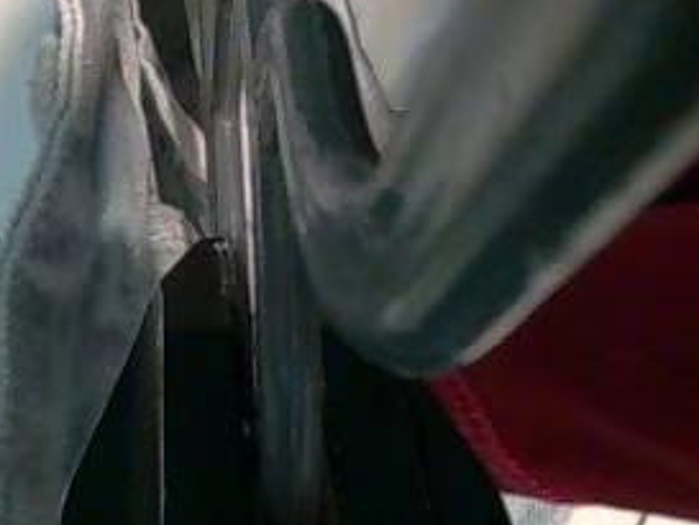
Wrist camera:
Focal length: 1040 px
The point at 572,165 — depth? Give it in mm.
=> 72mm
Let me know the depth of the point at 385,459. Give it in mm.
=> 74mm
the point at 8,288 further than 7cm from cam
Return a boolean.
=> true
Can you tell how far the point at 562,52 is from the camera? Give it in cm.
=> 6.8cm
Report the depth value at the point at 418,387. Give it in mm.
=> 81mm
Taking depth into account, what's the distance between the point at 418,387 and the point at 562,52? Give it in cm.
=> 2.8cm
